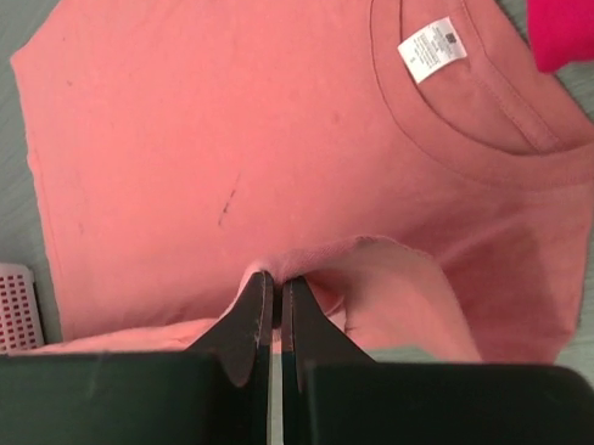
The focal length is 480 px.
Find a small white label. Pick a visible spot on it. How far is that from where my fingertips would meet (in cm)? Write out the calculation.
Where the fingertips would meet: at (280, 282), depth ≈ 14.9 cm
Small white label: at (435, 45), depth ≈ 27.2 cm
Ahead = object depth - fingertip depth = 27.2 - 14.9 = 12.3 cm
Right of the fingertips ≈ 8.7 cm
Down from the fingertips ≈ -12.1 cm
Total distance = √(ahead² + right² + down²) = √(12.3² + 8.7² + (-12.1)²) = 19.3 cm
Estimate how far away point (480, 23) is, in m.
0.258
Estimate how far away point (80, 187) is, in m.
0.575
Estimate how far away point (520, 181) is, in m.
0.250
